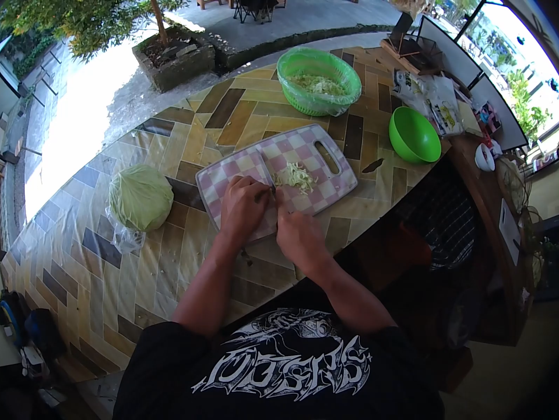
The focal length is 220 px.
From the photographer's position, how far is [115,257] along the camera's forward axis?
1.334 ft

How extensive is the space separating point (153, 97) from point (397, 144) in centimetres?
224.2

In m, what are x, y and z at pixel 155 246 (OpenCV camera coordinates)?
(-0.285, 0.086, 0.432)

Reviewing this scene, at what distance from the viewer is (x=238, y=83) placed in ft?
1.914

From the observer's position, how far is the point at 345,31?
2.393 meters

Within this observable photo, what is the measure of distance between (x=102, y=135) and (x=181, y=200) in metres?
2.041

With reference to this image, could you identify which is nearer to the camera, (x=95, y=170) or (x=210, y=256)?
(x=210, y=256)

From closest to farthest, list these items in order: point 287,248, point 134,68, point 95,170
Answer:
point 287,248 < point 95,170 < point 134,68

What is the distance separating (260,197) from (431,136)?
55.3 centimetres

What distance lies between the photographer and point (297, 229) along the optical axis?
383 millimetres

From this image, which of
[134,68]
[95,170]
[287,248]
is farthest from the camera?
[134,68]

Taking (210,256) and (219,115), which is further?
(219,115)

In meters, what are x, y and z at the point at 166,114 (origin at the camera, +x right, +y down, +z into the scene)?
(-0.334, -0.283, 0.529)

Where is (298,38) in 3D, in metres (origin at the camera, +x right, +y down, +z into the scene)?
(0.288, -2.201, 2.127)

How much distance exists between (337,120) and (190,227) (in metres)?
0.494

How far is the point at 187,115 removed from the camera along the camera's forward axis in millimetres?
534

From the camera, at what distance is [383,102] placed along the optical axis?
633mm

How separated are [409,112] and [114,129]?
7.834 feet

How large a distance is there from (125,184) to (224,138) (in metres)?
0.278

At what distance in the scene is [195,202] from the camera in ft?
1.543

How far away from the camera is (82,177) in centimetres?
45.1

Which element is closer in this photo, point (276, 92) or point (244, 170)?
point (244, 170)

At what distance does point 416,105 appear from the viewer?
0.621 m
